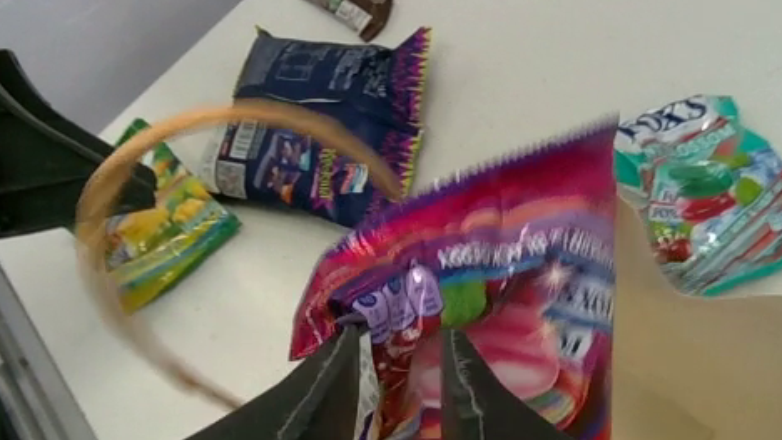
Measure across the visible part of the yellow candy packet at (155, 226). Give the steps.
Actual span ≈ 11.4 cm
Endpoints: (110, 270), (201, 184)
Apparent span = √((201 − 110)² + (270 − 184)²) = 125 px
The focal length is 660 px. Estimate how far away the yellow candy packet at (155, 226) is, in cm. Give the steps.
Depth = focal length × actual span ÷ apparent span = 660 × 11.4 ÷ 125 = 60.2 cm
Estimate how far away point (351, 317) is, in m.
0.152
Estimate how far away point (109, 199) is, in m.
0.356
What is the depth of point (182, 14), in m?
0.768
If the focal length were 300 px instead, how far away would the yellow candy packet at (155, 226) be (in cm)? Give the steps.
Depth = focal length × actual span ÷ apparent span = 300 × 11.4 ÷ 125 = 27.4 cm
